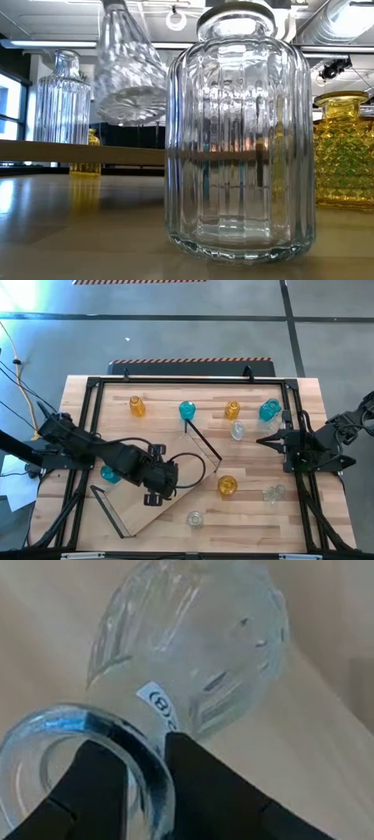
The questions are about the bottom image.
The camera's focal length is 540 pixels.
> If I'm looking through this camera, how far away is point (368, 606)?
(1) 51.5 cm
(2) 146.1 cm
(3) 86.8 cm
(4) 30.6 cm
(4) 30.6 cm
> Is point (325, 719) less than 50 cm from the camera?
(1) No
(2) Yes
(2) Yes
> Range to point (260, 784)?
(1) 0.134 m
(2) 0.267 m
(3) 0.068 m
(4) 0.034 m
(2) 0.267 m
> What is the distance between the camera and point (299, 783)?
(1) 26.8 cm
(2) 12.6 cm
(1) 26.8 cm
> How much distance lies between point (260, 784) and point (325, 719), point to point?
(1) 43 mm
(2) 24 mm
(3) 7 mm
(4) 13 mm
(1) 43 mm
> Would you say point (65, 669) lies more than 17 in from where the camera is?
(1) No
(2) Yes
(1) No
